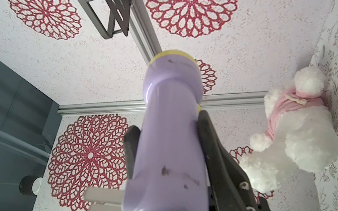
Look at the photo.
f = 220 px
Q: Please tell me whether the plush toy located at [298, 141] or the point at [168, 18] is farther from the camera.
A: the point at [168, 18]
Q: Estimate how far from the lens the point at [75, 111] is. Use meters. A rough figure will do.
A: 0.97 meters
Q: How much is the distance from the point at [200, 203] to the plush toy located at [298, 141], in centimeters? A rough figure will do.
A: 33 centimeters
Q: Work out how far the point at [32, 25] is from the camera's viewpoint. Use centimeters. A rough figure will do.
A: 60 centimeters
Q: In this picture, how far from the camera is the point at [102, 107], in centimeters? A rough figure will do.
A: 93 centimeters
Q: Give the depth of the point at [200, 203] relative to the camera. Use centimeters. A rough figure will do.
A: 9 centimeters
